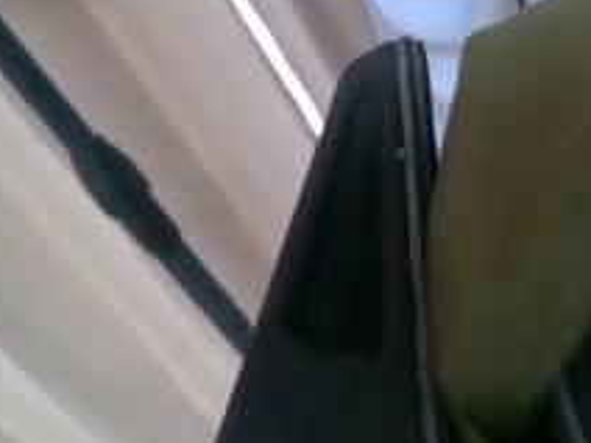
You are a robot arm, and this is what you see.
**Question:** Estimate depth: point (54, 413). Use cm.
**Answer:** 95.5

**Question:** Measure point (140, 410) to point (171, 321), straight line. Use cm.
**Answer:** 12.7

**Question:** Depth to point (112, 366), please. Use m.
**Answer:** 0.940

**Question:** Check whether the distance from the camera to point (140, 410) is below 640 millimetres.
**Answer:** no

